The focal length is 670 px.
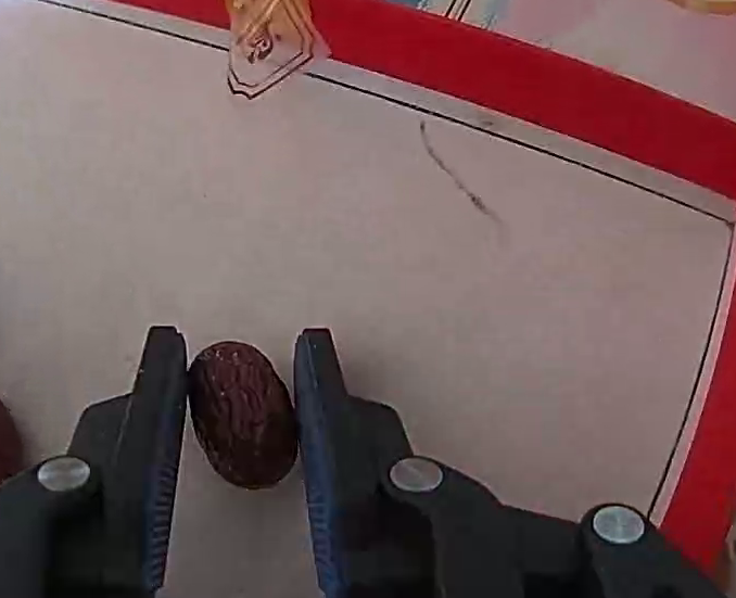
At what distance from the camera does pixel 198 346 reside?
137 mm

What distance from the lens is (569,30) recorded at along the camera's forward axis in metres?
0.159

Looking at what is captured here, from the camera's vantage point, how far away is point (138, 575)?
0.226 feet

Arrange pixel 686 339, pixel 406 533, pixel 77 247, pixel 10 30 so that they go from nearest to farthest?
pixel 406 533, pixel 686 339, pixel 77 247, pixel 10 30

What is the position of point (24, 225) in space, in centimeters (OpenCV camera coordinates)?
(-8.5, -1.6, 15.1)

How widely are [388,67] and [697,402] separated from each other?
9.7cm

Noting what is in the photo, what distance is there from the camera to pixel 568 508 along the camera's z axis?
11.9 centimetres

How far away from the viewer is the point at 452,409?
0.420 feet

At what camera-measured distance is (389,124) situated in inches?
5.84

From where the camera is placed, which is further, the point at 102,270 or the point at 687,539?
the point at 102,270

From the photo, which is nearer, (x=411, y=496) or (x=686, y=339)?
(x=411, y=496)

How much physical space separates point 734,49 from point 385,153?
3.91 inches

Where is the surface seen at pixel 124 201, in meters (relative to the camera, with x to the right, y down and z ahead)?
(-0.057, -0.022, 0.150)

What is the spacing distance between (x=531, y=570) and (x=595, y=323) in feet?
0.215

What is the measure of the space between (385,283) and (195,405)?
4.6 cm

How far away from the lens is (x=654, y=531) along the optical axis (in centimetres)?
7.7

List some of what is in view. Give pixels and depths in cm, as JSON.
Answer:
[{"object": "dark red date", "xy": [242, 432], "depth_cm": 11.2}]

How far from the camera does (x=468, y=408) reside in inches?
5.03
